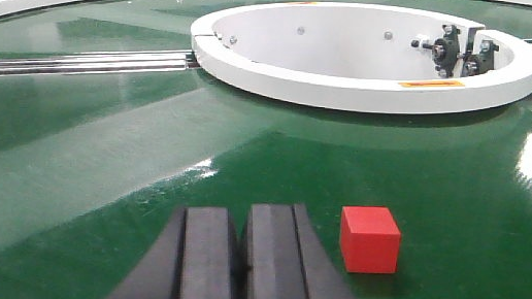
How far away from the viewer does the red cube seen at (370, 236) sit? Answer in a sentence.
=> I'd say 14.2 inches.
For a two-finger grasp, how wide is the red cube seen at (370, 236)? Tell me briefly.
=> roughly 1.7 inches
